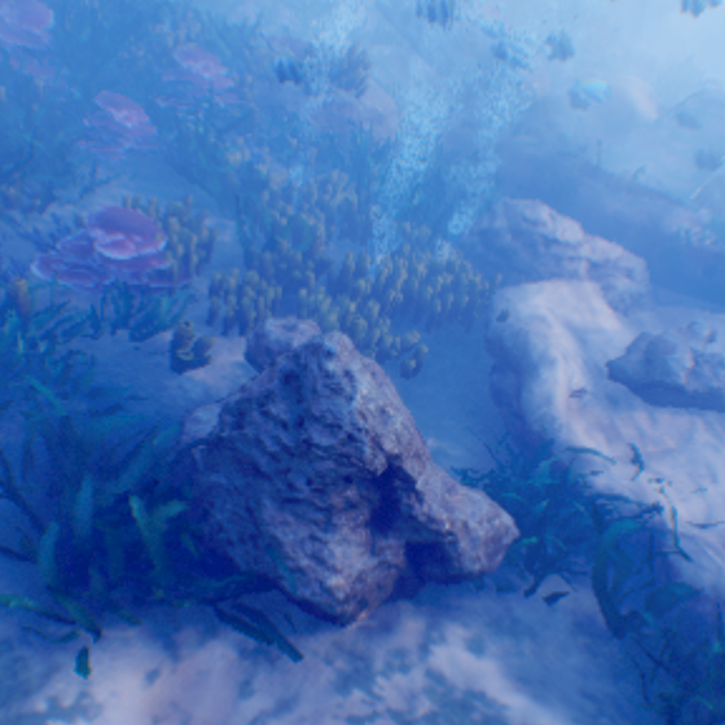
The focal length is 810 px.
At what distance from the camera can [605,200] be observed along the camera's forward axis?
1414 centimetres

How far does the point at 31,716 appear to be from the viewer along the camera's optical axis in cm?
542

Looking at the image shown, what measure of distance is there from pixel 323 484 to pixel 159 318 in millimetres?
3883

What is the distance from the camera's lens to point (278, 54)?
15.6 m

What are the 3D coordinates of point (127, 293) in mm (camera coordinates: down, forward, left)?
(-734, 9183, 2609)

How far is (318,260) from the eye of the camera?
11451 millimetres

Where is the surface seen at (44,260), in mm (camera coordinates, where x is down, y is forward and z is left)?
(-1151, 9706, 3710)

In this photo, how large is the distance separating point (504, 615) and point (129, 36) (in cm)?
1244

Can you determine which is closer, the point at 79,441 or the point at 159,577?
the point at 159,577

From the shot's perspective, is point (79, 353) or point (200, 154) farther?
point (200, 154)

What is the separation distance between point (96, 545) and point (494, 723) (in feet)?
11.2

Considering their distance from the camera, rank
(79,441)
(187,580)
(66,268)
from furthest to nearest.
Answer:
(66,268)
(79,441)
(187,580)

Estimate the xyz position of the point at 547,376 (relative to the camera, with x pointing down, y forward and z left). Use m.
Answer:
(0.20, 9.72, -2.26)

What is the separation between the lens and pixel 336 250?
499 inches

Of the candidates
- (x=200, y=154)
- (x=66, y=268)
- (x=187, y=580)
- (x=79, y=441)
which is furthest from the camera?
(x=200, y=154)

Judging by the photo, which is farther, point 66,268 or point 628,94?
point 628,94

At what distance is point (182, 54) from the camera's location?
1384cm

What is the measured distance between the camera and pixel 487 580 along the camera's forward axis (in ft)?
24.5

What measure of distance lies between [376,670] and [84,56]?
463 inches

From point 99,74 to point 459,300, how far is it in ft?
23.0

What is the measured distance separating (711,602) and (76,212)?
8551 millimetres

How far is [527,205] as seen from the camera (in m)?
12.5

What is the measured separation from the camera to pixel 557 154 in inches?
602
